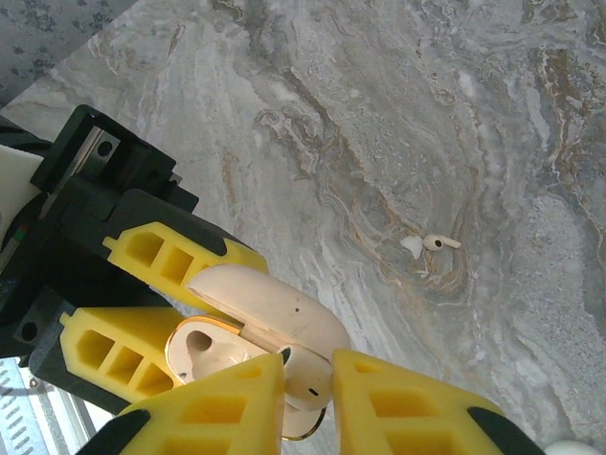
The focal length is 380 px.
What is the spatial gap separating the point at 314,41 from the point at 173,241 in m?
0.392

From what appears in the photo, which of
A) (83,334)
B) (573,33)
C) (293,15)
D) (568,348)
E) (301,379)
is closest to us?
(301,379)

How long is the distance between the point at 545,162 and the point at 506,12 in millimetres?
179

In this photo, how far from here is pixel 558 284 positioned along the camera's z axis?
0.301 meters

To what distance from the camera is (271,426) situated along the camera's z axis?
6.9 centimetres

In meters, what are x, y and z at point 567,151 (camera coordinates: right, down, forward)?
(0.239, -0.068, 0.333)

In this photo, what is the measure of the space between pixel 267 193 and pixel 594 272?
295 mm

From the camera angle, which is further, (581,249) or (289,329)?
(581,249)

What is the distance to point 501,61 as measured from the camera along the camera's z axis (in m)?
0.377

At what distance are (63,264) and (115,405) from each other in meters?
0.053

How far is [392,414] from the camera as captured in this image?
7.3cm

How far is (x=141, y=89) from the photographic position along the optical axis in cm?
48.0

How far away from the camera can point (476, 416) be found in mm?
60

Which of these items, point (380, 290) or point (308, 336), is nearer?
point (308, 336)

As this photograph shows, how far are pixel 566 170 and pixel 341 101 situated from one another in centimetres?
22.4

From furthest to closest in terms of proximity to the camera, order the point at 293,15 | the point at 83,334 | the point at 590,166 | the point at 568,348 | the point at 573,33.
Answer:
1. the point at 293,15
2. the point at 573,33
3. the point at 590,166
4. the point at 568,348
5. the point at 83,334

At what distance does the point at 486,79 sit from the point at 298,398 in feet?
1.264

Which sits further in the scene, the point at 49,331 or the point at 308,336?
the point at 49,331

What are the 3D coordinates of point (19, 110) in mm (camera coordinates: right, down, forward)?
(-398, -164, 521)

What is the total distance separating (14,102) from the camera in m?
0.529

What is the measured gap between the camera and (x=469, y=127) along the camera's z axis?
0.362 meters

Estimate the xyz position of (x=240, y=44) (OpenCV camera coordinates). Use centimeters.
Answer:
(-7.8, -22.9, 46.5)

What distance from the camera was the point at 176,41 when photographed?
49.3 centimetres
